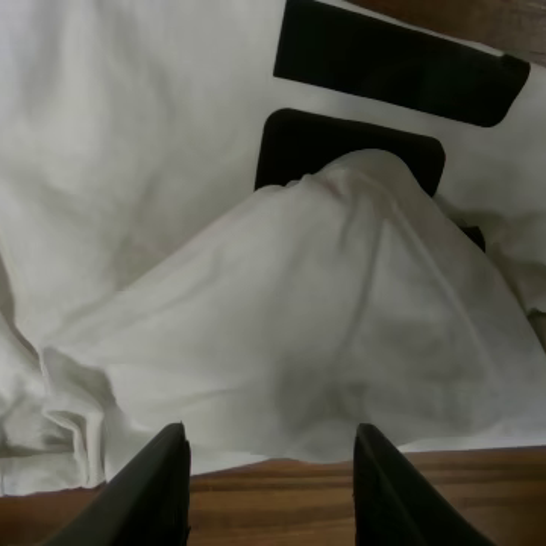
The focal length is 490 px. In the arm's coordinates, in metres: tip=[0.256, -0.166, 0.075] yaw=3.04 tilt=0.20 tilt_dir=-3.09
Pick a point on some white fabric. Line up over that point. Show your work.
White fabric: pixel (26, 134)
Spot straight below the gripper: (230, 289)
Offset right in the image ~ -0.056 m
Offset up in the image ~ 0.048 m
Image right, in the arm's axes = (cos(yaw), sin(yaw)) = (cos(3.04), sin(3.04)) = (-0.995, 0.101)
Image up, in the arm's axes = (-sin(yaw), cos(yaw)) = (-0.101, -0.995)
Move = offset right * image right + offset up * image up = -0.056 * (-0.995, 0.101) + 0.048 * (-0.101, -0.995) = (0.051, -0.053) m
Target = tip + move = (0.256, -0.166) + (0.051, -0.053) = (0.307, -0.219) m
Distance to move = sqrt(0.051**2 + (-0.053)**2) = 0.074 m
Already lined up (within 0.02 m)? 0.074 >= 0.02, so no
